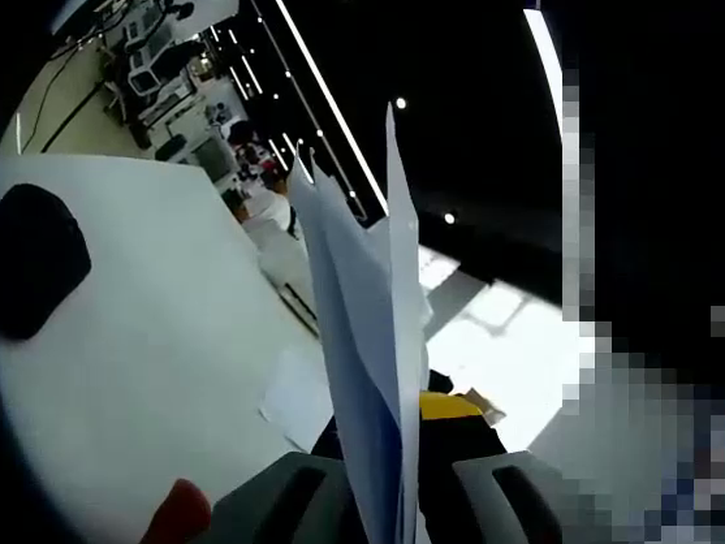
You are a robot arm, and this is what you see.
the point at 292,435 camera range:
0.240 metres.
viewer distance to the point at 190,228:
0.396 metres.
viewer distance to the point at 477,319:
3.124 metres.
